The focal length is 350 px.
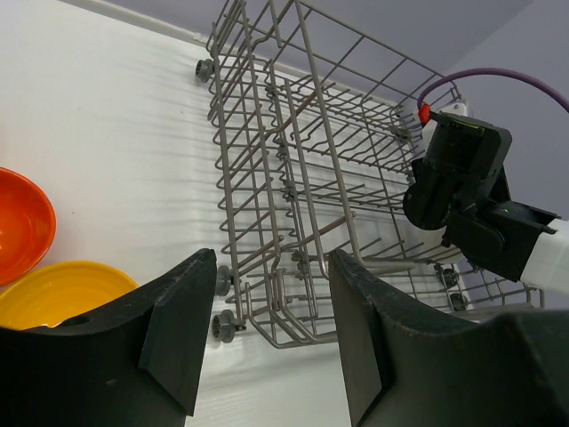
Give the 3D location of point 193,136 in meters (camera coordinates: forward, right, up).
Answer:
(0.487, -0.131, 0.115)

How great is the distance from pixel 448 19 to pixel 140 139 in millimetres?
614

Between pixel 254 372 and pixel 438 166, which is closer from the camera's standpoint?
pixel 438 166

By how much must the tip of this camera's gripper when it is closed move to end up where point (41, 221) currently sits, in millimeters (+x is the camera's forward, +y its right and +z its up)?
(153, -210, 14)

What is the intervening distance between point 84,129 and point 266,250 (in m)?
0.272

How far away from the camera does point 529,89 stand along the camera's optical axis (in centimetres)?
66.6

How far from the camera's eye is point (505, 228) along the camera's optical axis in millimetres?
317

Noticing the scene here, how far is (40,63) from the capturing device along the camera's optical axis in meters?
0.410

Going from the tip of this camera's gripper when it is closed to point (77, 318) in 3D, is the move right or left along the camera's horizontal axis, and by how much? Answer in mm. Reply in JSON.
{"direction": "left", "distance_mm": 41}

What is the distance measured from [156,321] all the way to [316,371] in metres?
0.400

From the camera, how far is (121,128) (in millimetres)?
432

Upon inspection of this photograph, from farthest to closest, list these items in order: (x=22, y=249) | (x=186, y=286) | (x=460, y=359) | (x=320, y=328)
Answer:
(x=320, y=328)
(x=22, y=249)
(x=186, y=286)
(x=460, y=359)

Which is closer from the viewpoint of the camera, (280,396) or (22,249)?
(22,249)

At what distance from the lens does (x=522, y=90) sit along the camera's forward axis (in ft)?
2.219

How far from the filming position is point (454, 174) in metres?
0.344

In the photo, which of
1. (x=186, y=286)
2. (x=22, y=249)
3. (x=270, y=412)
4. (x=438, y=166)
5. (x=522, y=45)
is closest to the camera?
(x=186, y=286)

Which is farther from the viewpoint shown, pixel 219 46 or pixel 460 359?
pixel 219 46

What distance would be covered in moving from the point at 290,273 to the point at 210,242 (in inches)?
4.26

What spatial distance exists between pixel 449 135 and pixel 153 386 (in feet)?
1.131

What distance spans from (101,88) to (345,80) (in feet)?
1.538

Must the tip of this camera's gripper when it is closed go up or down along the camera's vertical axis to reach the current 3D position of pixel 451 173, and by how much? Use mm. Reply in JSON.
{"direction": "up", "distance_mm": 61}

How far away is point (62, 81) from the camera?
0.416 metres

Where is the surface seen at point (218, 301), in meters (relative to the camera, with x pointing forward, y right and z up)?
(0.406, -0.080, -0.097)

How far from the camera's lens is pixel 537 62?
0.656 m

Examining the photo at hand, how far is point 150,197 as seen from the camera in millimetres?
415

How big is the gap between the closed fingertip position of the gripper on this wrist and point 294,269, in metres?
0.313

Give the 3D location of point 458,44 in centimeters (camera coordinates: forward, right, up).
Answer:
(72.9, 36.3, 36.7)
